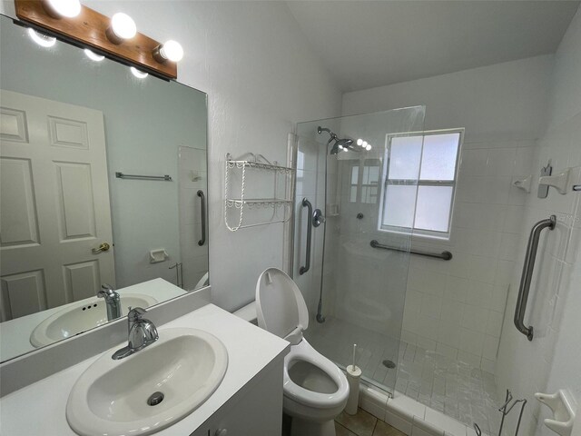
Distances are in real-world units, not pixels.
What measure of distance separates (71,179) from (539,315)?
7.10ft

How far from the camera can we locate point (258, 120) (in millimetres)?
1442

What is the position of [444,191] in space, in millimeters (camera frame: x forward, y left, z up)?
(2098, -1418, 247)

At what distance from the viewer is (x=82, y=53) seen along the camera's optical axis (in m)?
0.77

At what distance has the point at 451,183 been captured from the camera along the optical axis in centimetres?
205

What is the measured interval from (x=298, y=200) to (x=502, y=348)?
6.62ft

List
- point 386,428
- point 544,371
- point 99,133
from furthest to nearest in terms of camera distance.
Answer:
1. point 386,428
2. point 544,371
3. point 99,133

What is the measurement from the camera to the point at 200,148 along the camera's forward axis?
113 cm

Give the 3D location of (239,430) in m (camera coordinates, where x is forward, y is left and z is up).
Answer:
(0.74, 0.17, -0.69)

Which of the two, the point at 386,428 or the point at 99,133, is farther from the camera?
the point at 386,428

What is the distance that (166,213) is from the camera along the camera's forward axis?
1.06 metres

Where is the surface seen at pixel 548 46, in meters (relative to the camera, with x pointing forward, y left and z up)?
(1.57, -1.78, 1.18)

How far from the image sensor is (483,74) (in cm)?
185

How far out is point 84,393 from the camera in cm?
65

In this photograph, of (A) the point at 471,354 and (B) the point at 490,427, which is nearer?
(B) the point at 490,427

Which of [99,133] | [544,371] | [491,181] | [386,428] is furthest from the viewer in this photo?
[491,181]

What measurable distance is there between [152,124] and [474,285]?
2.60m

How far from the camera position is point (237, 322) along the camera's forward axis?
3.42ft

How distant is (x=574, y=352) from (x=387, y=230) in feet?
3.84

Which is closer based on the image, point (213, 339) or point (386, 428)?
point (213, 339)

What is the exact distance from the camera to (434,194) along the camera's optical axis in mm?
2154

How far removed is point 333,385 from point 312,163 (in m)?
1.59

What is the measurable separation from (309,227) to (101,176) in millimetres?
1467
